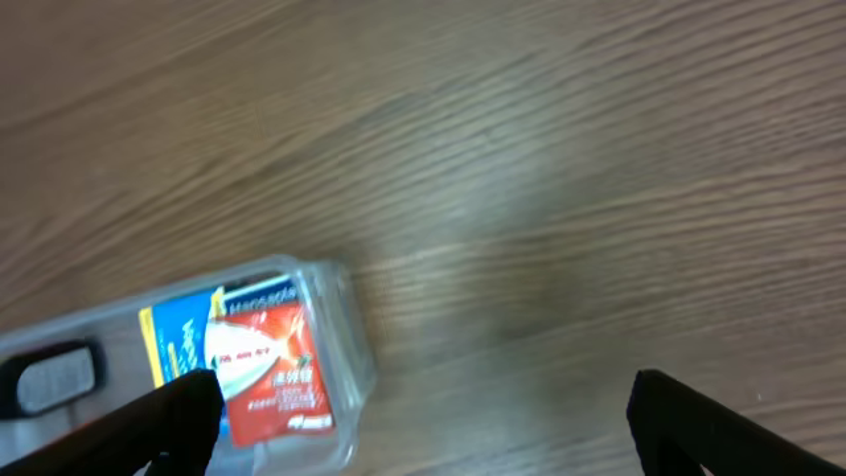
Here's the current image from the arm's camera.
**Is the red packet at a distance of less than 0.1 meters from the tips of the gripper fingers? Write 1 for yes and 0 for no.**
0

